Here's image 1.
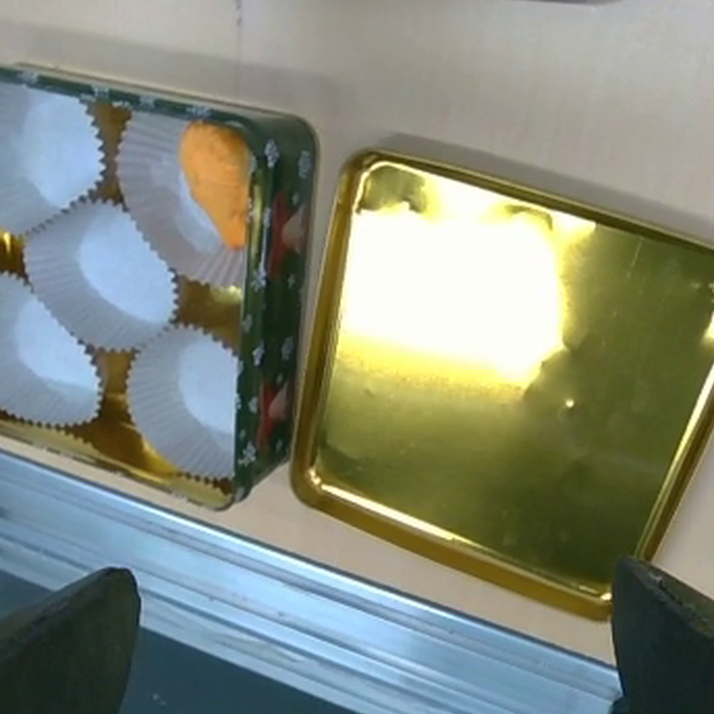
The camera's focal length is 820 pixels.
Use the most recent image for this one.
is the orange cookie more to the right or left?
left
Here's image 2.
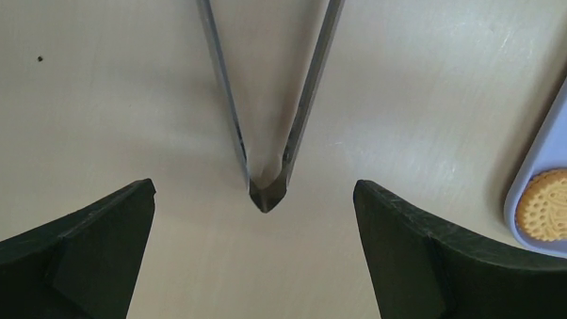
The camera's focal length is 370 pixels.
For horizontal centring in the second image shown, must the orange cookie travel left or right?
left
